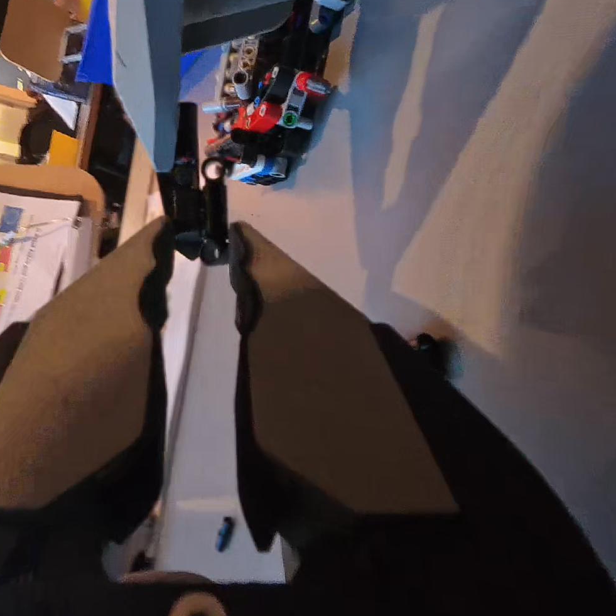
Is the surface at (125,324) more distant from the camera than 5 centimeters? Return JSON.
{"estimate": true}
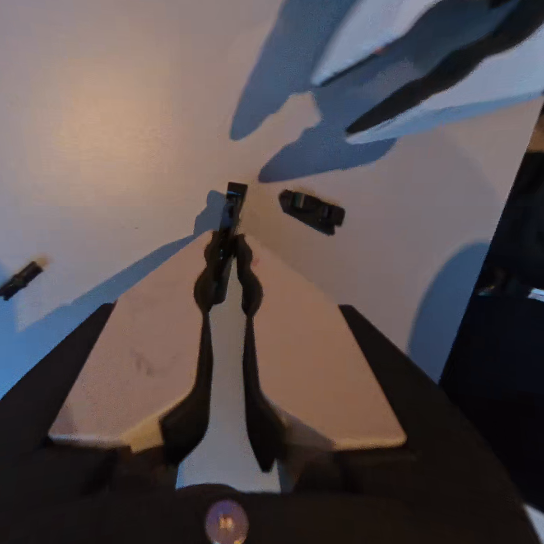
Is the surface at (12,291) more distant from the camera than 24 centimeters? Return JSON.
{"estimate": false}
